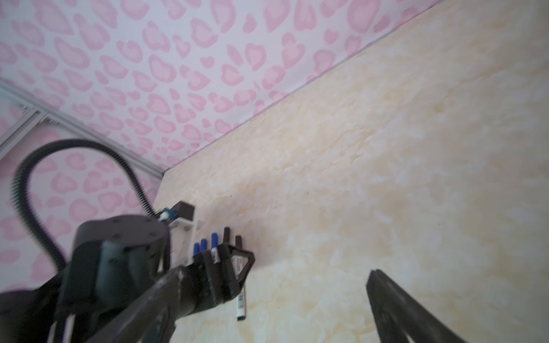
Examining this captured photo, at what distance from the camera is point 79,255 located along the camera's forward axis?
15.0cm

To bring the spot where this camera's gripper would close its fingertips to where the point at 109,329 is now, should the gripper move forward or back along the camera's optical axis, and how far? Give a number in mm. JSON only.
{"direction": "back", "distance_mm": 33}

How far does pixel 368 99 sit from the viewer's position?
38.8 cm

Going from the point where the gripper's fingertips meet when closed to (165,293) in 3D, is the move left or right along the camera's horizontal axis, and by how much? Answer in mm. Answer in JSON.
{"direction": "left", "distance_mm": 45}

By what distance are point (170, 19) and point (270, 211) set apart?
1.571 ft

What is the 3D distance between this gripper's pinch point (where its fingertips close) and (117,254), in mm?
145

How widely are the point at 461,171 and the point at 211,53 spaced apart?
0.56 metres

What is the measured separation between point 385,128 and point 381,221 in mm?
158

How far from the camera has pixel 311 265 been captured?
30.1cm

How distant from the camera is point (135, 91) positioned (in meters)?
0.59

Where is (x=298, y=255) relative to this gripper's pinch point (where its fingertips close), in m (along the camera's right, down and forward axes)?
(0.043, 0.079, 0.227)

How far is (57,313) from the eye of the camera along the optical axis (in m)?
0.15

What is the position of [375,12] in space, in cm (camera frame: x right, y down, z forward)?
(23.5, -34.5, 44.2)

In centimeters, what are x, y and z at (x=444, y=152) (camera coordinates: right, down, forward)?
(24.1, -2.6, 27.0)

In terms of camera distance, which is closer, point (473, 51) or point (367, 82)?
point (473, 51)

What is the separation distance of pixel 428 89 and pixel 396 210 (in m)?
0.21

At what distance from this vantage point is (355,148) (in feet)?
1.16

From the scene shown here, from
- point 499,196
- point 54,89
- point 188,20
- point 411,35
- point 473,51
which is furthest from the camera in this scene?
point 54,89

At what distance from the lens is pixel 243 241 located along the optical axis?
40.1 centimetres

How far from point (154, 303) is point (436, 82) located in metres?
0.45

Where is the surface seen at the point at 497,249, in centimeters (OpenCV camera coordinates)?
(23.7, 7.5, 20.2)

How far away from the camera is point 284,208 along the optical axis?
0.38m

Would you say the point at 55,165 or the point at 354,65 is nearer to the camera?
the point at 354,65

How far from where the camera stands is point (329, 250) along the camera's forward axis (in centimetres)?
29.6

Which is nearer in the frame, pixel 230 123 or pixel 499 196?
pixel 499 196

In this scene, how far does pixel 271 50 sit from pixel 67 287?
21.42 inches

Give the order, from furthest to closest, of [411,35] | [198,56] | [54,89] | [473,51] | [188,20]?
[54,89] → [198,56] → [188,20] → [411,35] → [473,51]
